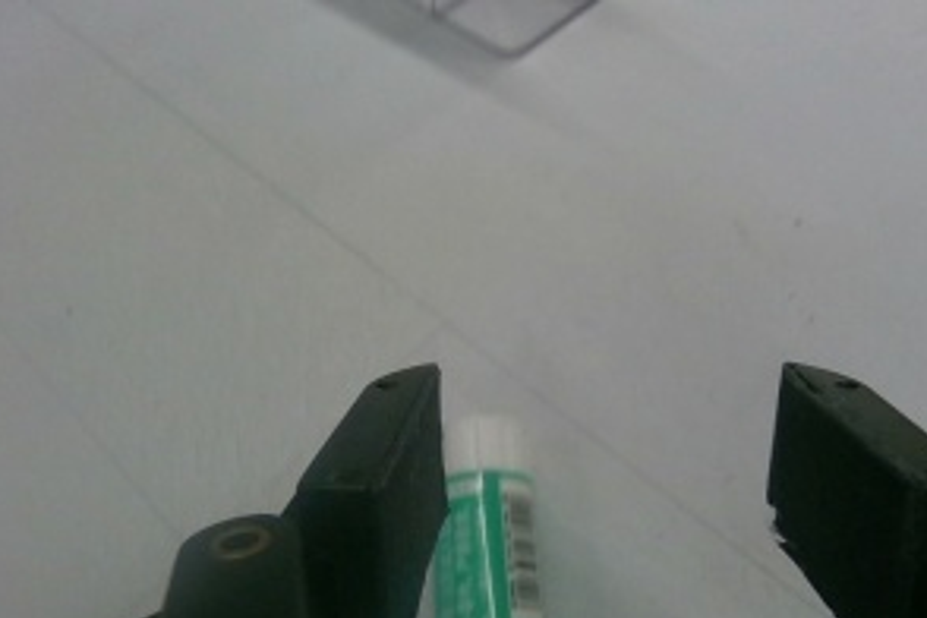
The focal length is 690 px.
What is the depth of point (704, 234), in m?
0.219
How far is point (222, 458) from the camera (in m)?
0.189
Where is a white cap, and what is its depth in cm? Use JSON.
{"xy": [487, 439], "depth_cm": 16.3}
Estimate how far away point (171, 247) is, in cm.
22.6
